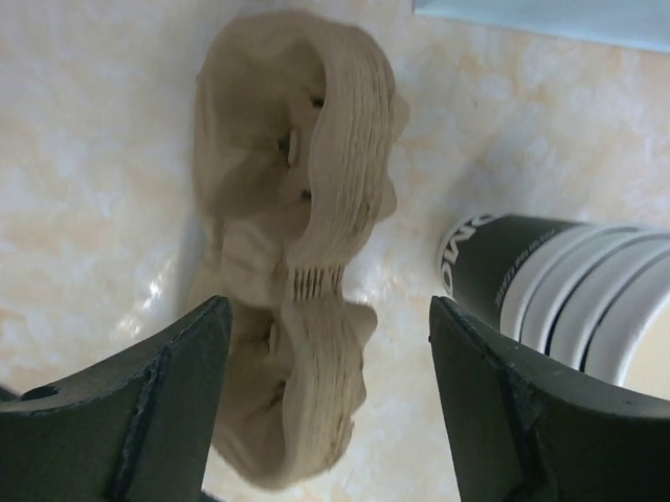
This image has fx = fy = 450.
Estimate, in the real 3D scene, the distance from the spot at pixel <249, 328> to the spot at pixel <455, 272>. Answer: 4.8 inches
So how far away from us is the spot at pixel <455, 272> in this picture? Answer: Close to 10.4 inches.
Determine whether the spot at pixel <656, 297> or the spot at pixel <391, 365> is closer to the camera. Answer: Should be the spot at pixel <656, 297>.
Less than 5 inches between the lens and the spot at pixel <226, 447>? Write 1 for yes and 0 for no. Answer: 0
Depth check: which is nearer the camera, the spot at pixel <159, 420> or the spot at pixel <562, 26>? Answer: The spot at pixel <159, 420> is nearer.
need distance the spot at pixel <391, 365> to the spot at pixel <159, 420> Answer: Best guess: 9.5 inches.
